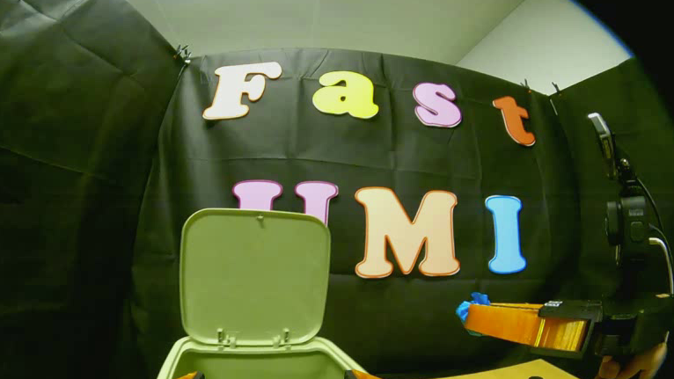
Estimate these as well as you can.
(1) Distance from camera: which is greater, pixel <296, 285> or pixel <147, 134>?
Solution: Pixel <147, 134> sits farther back.
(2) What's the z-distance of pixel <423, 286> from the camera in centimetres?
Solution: Somewhere near 76 cm.
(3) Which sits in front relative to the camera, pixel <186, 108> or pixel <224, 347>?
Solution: Should be pixel <224, 347>.
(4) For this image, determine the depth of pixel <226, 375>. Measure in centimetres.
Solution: Close to 27 cm.
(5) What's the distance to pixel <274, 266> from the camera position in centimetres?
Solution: It's roughly 33 cm from the lens.
